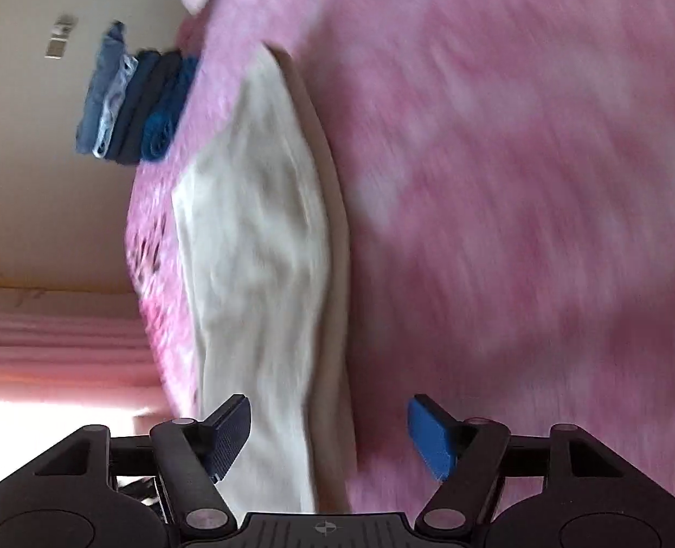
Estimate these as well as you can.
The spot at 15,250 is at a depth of 136 centimetres.
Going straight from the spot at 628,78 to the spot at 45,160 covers 186 centimetres.
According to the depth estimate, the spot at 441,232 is 16 centimetres from the camera.
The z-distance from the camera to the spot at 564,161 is 11 centimetres.
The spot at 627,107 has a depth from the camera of 9 centimetres.
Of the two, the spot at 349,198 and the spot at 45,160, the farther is the spot at 45,160.
